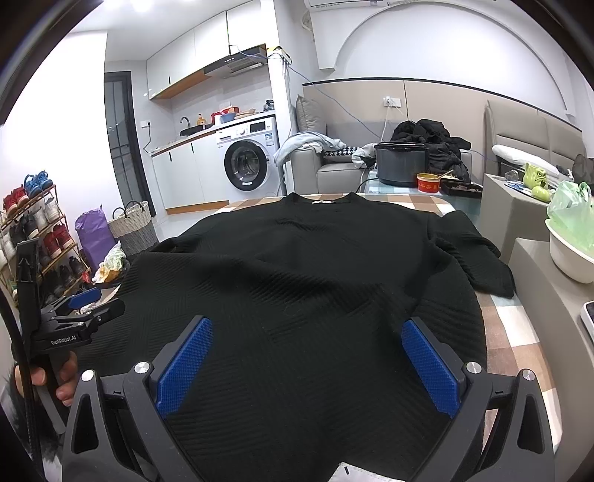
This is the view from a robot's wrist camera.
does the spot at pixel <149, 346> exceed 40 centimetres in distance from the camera no
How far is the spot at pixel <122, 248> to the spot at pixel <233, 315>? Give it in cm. about 176.9 centimetres
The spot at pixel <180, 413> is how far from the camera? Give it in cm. about 14.7 centimetres
